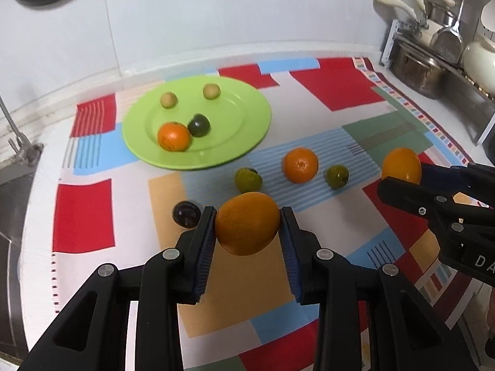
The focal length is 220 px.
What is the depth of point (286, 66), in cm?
45.0
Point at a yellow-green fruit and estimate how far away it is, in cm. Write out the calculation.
Pixel: (249, 181)
Endpoints: (235, 181), (261, 178)
Apparent size = √((261 - 235)² + (181 - 178)²) = 26 px
Physical size ≈ 2.8 cm
Depth = focal length · physical size / apparent size = 220 · 2.8 / 26 = 23.7 cm
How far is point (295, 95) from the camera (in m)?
0.39
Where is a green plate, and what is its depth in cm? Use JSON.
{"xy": [241, 115], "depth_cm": 32.6}
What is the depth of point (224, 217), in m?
0.10
